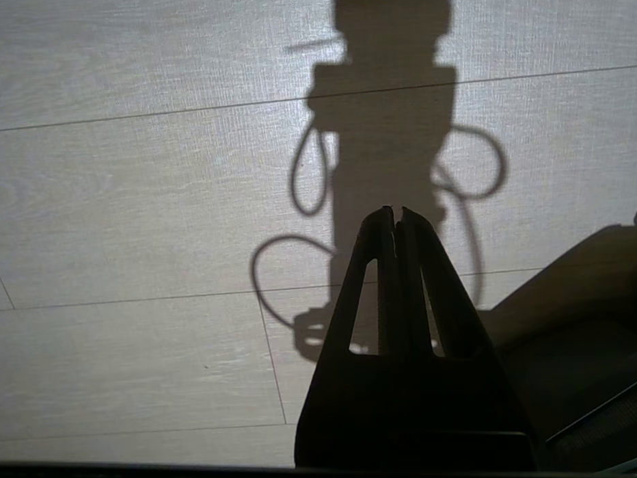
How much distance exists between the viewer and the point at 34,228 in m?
0.501

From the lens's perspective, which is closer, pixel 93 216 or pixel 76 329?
pixel 93 216

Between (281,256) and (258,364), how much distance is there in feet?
0.499

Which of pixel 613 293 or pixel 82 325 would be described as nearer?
pixel 613 293

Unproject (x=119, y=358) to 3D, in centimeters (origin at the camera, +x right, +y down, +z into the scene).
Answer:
(-24.2, 14.6, 56.4)

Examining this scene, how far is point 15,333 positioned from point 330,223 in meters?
0.413

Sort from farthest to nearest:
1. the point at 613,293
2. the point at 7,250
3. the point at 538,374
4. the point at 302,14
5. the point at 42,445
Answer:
the point at 42,445 > the point at 7,250 > the point at 613,293 > the point at 538,374 > the point at 302,14

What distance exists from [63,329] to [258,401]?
0.814 feet

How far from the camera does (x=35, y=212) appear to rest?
1.617ft

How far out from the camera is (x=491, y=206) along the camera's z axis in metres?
0.435

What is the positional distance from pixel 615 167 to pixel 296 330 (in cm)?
37.2

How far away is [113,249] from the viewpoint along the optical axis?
0.499 meters

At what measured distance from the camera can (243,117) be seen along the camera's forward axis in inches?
16.78

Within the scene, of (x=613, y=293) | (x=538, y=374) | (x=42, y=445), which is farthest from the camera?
(x=42, y=445)

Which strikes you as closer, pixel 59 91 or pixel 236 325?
pixel 59 91

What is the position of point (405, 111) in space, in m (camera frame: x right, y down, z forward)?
(0.081, -0.118, 0.409)

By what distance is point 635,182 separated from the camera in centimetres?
41.1

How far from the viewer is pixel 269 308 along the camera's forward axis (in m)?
0.507

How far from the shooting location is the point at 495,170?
421 mm

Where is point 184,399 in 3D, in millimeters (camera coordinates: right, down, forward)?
(-170, 205, 583)

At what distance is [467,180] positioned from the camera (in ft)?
1.403

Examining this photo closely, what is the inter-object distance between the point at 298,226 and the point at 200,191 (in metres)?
0.104

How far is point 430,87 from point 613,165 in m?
0.195
